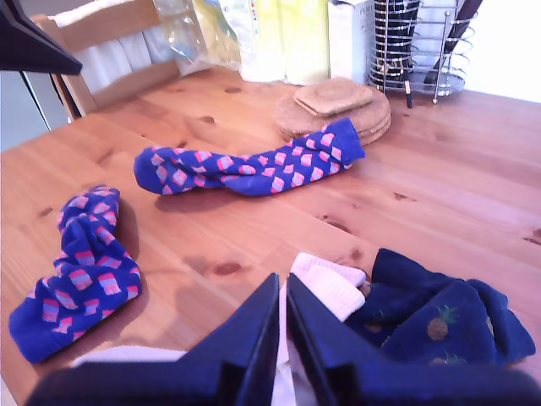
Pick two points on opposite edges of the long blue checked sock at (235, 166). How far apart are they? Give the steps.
True size ≈ 28.9 cm
Opposite edges: (137, 181), (361, 148)
Size in pixels = √((361 − 137)² + (181 − 148)²) = 226 px
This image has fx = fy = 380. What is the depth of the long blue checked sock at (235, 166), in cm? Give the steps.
Depth = focal length × true size / size in pixels = 380 × 28.9 / 226 = 48.6 cm
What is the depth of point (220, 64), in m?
0.85
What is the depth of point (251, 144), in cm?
60.3
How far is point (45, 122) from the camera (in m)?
1.86
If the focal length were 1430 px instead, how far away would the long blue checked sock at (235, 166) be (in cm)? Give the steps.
Depth = focal length × true size / size in pixels = 1430 × 28.9 / 226 = 182.9 cm
